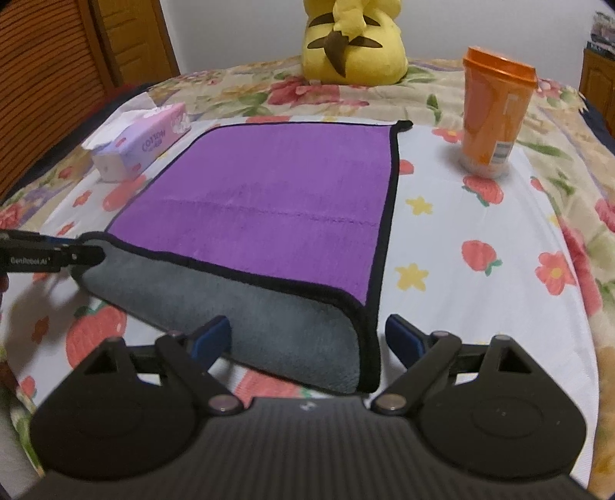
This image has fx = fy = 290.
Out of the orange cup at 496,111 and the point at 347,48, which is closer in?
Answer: orange cup at 496,111
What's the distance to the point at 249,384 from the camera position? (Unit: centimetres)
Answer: 15.8
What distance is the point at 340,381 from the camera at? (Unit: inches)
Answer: 5.3
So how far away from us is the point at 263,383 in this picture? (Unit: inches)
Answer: 6.2
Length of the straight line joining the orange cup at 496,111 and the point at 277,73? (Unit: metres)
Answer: 0.682
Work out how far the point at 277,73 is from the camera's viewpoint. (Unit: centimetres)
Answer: 70.2
